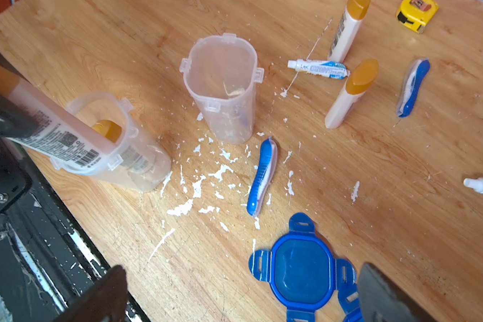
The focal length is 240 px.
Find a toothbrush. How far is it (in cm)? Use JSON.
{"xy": [262, 175], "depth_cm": 33.9}
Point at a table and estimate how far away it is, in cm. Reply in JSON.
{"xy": [429, 265], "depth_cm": 30.3}
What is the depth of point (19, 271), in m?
0.330
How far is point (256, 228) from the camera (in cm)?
33.0
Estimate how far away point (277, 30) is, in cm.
43.9
